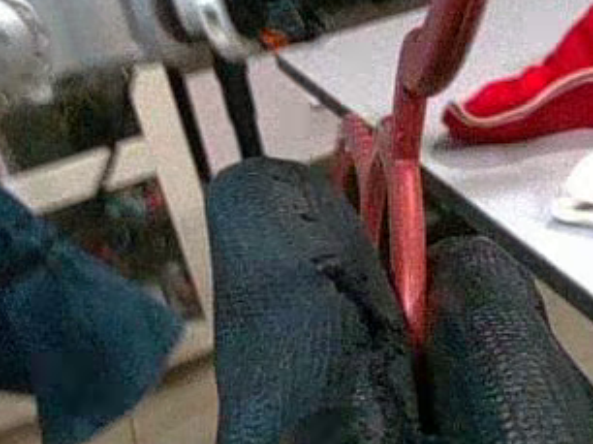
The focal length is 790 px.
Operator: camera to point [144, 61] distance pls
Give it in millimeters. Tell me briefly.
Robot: From the viewpoint of this photo, point [144, 61] is 360 mm away.
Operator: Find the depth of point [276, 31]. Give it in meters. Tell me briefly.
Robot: The distance between the lens and point [276, 31] is 0.329 m.
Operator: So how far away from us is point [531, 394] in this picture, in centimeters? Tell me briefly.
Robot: Along the camera's viewing axis, point [531, 394] is 6.3 cm out.
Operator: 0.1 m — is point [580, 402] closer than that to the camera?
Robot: Yes
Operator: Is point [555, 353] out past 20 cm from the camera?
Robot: No
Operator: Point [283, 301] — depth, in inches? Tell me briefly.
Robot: Point [283, 301] has a depth from the camera of 2.6 in.
